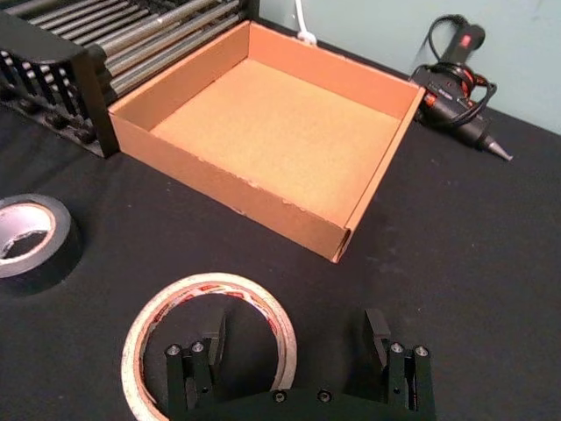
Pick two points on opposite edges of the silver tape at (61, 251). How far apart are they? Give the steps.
Physical size ≈ 6.0 cm
Edges: (41, 195), (41, 290)
Apparent size = 290 − 195 = 95 px
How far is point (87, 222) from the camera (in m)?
0.238
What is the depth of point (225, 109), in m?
0.330
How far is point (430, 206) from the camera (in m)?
0.284
